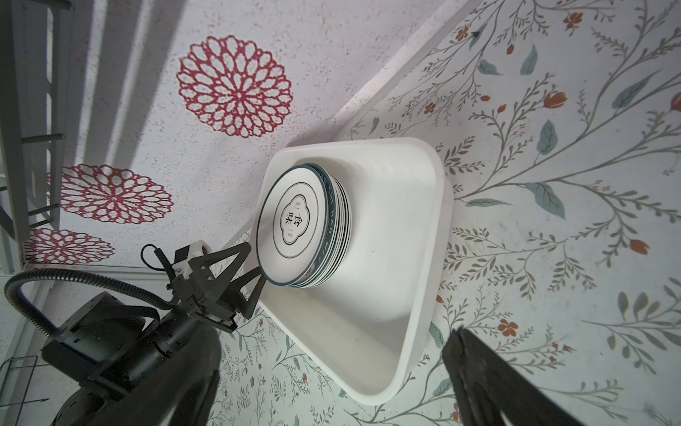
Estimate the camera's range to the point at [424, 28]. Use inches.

14.0 inches.

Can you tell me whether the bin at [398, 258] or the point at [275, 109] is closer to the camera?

The bin at [398, 258].

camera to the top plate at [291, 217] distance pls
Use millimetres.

413 millimetres.

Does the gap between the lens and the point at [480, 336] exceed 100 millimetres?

Yes.

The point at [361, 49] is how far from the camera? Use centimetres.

36.9 centimetres.

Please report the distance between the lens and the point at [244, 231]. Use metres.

0.676 metres.

